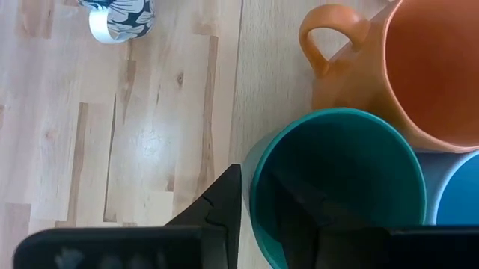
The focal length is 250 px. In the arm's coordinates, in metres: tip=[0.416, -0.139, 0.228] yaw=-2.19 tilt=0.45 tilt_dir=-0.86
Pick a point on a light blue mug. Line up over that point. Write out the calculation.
Light blue mug: pixel (450, 168)
Spot straight below the gripper: (225, 161)
Error right in the picture ≈ 0.098 m
Error up in the picture ≈ 0.002 m
Picture right, in the arm's axes = (cos(yaw), sin(yaw)) = (cos(-2.19), sin(-2.19)) = (-0.580, -0.814)
Picture up, in the arm's axes = (-sin(yaw), cos(yaw)) = (0.814, -0.580)
Move = error right × picture right + error up × picture up = 0.098 × (-0.580, -0.814) + 0.002 × (0.814, -0.580) = (-0.055, -0.081) m
Goal = tip + move = (0.416, -0.139) + (-0.055, -0.081) = (0.361, -0.220) m
Distance to move = √((-0.055)² + (-0.081)²) = 0.098 m
Lined up to begin with (within 0.02 m)? 0.098 ≥ 0.02, so no
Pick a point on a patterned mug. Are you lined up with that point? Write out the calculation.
Patterned mug: pixel (122, 18)
Spot straight below the gripper: (225, 161)
Error right in the picture ≈ -0.119 m
Error up in the picture ≈ 0.156 m
Picture right, in the arm's axes = (cos(yaw), sin(yaw)) = (cos(-2.19), sin(-2.19)) = (-0.580, -0.814)
Picture up, in the arm's axes = (-sin(yaw), cos(yaw)) = (0.814, -0.580)
Move = error right × picture right + error up × picture up = -0.119 × (-0.580, -0.814) + 0.156 × (0.814, -0.580) = (0.196, 0.006) m
Goal = tip + move = (0.416, -0.139) + (0.196, 0.006) = (0.612, -0.133) m
Distance to move = √(0.196² + 0.006²) = 0.196 m
Lined up (within 0.02 m)? 0.196 ≥ 0.02, so no
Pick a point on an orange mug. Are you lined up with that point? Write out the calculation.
Orange mug: pixel (378, 66)
Spot straight below the gripper: (225, 161)
Error right in the picture ≈ 0.056 m
Error up in the picture ≈ 0.051 m
Picture right, in the arm's axes = (cos(yaw), sin(yaw)) = (cos(-2.19), sin(-2.19)) = (-0.580, -0.814)
Picture up, in the arm's axes = (-sin(yaw), cos(yaw)) = (0.814, -0.580)
Move = error right × picture right + error up × picture up = 0.056 × (-0.580, -0.814) + 0.051 × (0.814, -0.580) = (0.009, -0.075) m
Goal = tip + move = (0.416, -0.139) + (0.009, -0.075) = (0.425, -0.214) m
Distance to move = √(0.009² + (-0.075)²) = 0.076 m
Lined up (within 0.02 m)? 0.076 ≥ 0.02, so no
